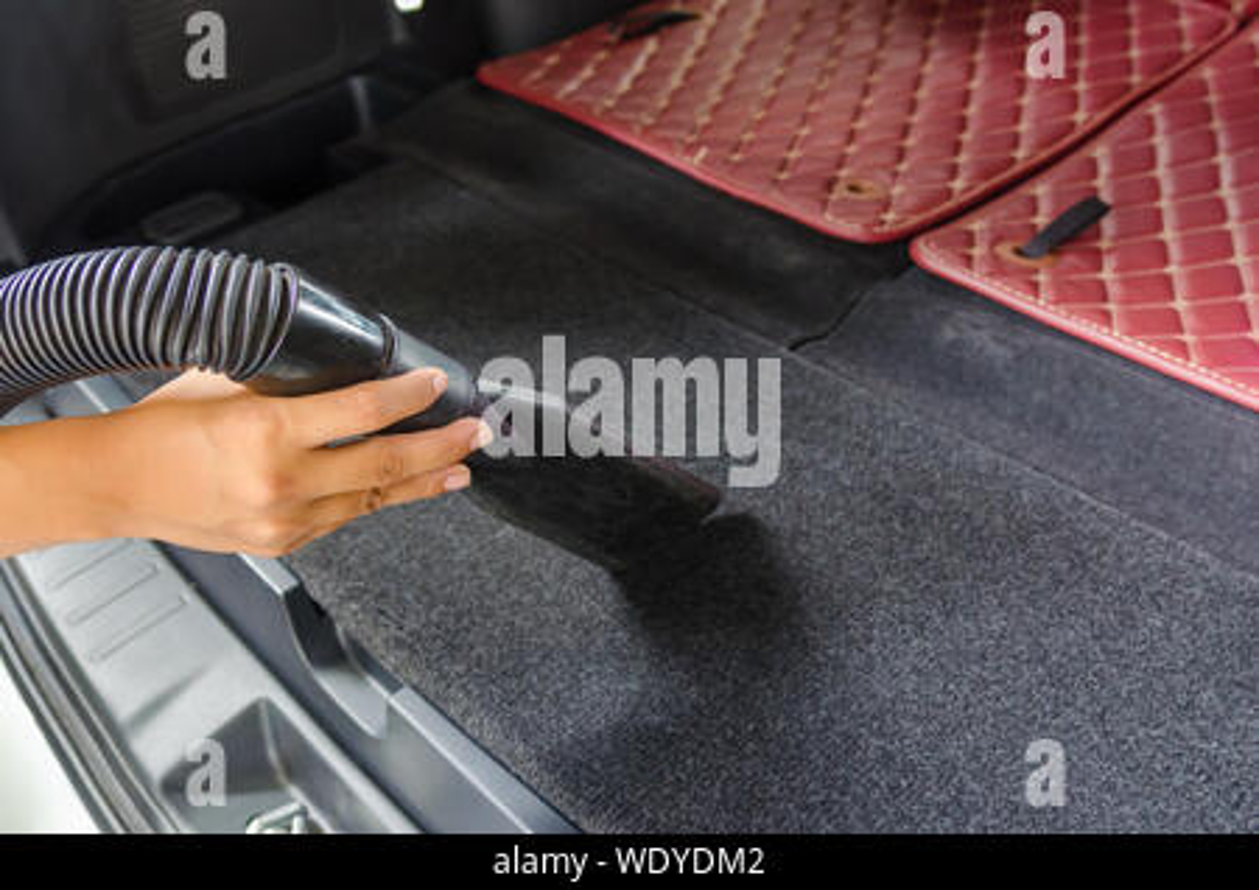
[request] Tell me if the black vacuum nozzle at (510, 482) is farther away than the spot at (88, 1). Format: JSON
[reply] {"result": false}
[request] What distance separates the black vacuum nozzle at (510, 482) from the spot at (569, 600) (centimetres)? Format: JSON
[reply] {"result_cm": 8.2}
[request] Find the depth of the spot at (351, 547). Give it in centimetres. Format: JSON
[reply] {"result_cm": 98.8}
